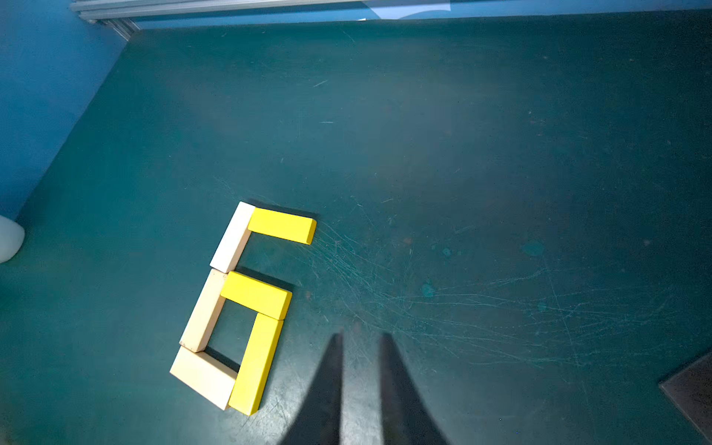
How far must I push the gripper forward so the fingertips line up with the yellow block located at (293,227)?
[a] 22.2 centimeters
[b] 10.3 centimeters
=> [a]
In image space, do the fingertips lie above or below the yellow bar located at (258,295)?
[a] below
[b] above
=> [a]
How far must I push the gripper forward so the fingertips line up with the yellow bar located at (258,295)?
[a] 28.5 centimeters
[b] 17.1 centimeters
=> [b]
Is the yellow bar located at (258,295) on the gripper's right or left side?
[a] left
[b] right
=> [a]
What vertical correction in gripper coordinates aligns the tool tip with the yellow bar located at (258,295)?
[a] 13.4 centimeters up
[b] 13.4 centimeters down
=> [b]
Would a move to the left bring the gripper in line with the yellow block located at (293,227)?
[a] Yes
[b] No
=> [a]
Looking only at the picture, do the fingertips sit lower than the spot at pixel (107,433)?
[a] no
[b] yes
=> [a]
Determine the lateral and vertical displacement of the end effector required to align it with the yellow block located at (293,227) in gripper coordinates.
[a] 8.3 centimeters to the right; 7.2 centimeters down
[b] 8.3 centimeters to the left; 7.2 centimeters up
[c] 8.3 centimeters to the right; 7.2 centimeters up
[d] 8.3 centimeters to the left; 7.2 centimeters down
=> [d]
